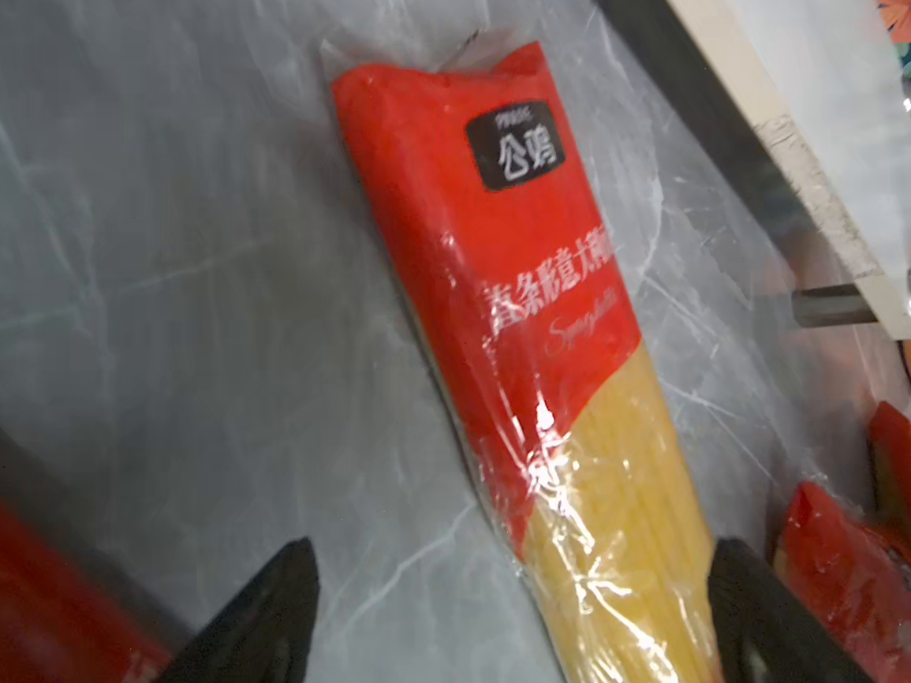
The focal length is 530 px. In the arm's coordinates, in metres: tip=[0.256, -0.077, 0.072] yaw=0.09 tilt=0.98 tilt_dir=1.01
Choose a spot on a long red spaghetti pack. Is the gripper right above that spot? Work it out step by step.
Long red spaghetti pack: pixel (531, 281)
Where the gripper would land: (350, 524)
Offset right in the picture ≈ 0.035 m
Offset up in the picture ≈ 0.060 m
Picture right, in the arm's axes = (cos(yaw), sin(yaw)) = (cos(0.09), sin(0.09)) = (0.996, 0.090)
Picture up, in the arm's axes = (-sin(yaw), cos(yaw)) = (-0.090, 0.996)
Move = offset right × picture right + offset up × picture up = 0.035 × (0.996, 0.090) + 0.060 × (-0.090, 0.996) = (0.029, 0.063) m
New position = tip + move = (0.256, -0.077) + (0.029, 0.063) = (0.285, -0.014) m
Distance to move = √(0.029² + 0.063²) = 0.069 m
Lined up (within 0.02 m)? 0.069 ≥ 0.02, so no
